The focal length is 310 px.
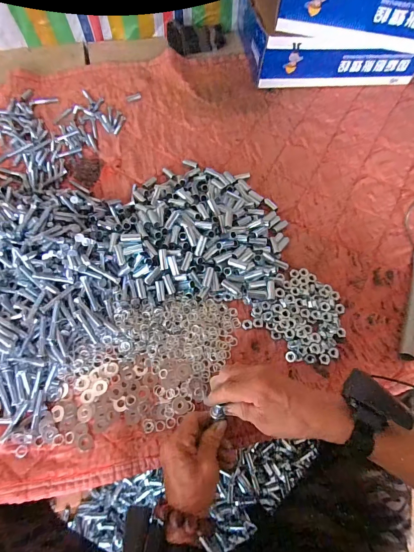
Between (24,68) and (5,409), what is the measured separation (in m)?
0.75

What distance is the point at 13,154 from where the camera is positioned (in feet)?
2.05

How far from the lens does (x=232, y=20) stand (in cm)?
80.6

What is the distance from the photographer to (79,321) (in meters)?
0.48

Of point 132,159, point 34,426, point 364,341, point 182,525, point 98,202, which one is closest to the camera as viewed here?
point 182,525

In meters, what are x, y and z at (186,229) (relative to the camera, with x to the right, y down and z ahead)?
(-0.034, -0.076, 0.516)

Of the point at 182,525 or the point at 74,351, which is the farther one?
the point at 74,351

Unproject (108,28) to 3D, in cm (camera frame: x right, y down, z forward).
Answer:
(-24.2, -60.9, 77.2)

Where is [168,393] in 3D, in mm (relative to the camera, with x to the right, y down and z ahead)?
(-58, 175, 466)

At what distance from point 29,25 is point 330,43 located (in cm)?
69.1

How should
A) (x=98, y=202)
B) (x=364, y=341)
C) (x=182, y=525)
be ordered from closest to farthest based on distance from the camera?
(x=182, y=525)
(x=364, y=341)
(x=98, y=202)

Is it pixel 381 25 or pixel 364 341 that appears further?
pixel 381 25

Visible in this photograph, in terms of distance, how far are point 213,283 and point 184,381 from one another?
6.34 inches

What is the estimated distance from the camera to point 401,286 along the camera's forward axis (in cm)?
55.4

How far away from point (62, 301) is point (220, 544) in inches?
24.47

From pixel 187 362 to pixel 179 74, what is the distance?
661 mm

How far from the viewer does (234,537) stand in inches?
26.99

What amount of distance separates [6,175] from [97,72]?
1.103ft

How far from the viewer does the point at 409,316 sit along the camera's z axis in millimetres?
515

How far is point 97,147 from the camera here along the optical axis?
0.65 meters

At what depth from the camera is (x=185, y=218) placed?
0.54 m

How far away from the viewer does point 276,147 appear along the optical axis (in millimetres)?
674
